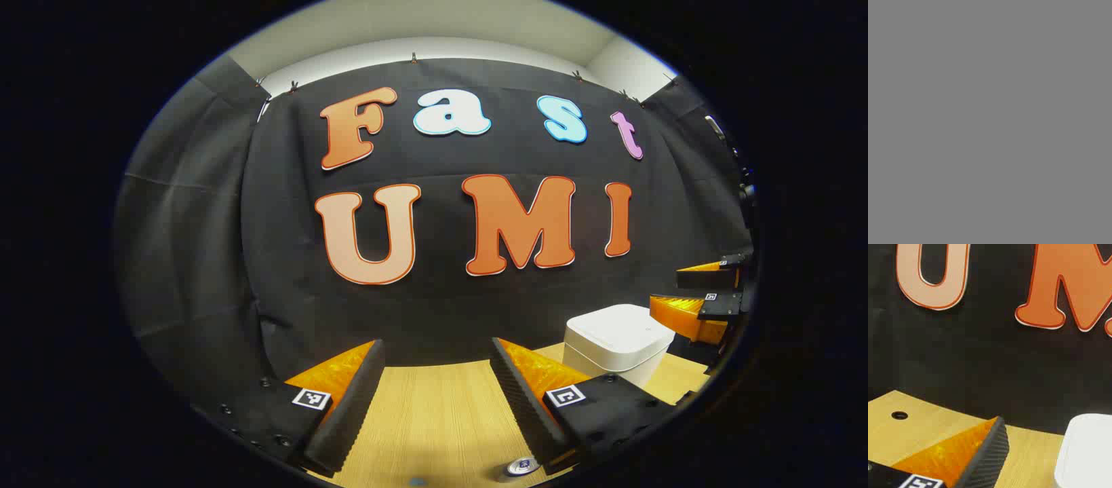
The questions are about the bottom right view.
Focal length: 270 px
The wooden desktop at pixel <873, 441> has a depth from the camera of 63 centimeters.
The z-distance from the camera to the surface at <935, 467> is 11 centimeters.
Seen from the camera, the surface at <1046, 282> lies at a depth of 53 centimeters.
